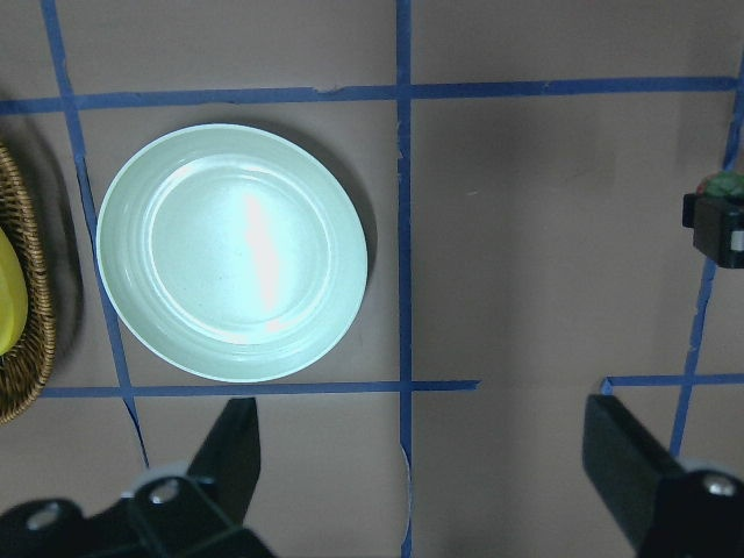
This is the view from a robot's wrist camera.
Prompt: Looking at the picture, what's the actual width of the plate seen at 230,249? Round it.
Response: Around 0.20 metres.

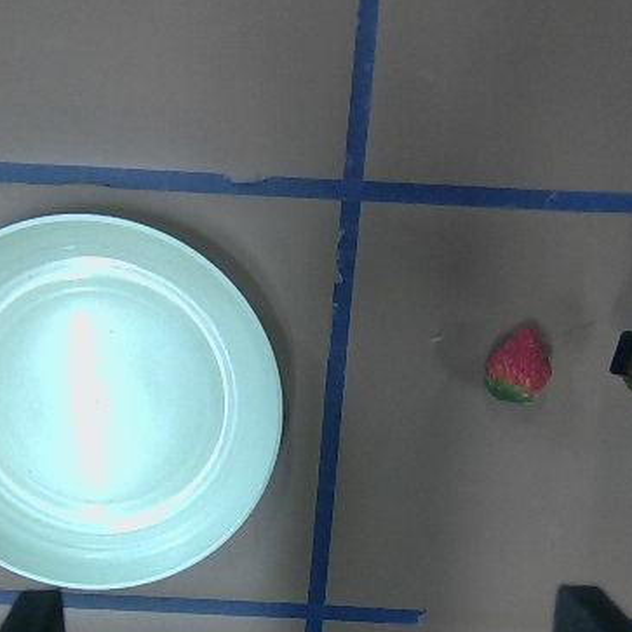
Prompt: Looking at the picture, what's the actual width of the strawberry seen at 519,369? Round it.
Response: Around 0.03 metres.

